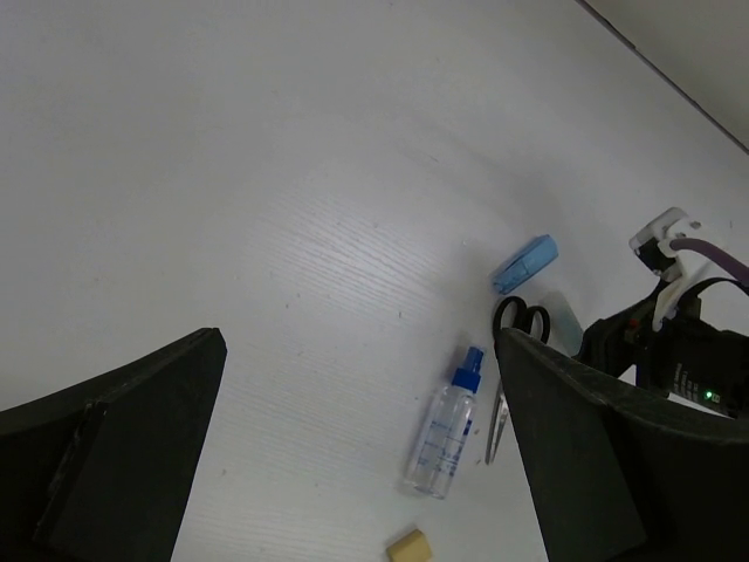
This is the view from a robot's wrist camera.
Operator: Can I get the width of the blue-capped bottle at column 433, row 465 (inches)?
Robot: 1.4 in
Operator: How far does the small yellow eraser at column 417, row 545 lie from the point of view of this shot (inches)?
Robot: 14.7 in
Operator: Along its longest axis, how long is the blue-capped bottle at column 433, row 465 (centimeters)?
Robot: 12.6 cm
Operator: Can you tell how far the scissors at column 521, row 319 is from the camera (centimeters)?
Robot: 43.8 cm
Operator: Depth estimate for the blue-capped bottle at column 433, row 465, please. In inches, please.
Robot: 14.6 in
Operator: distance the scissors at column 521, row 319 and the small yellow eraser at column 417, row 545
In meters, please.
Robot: 0.219 m
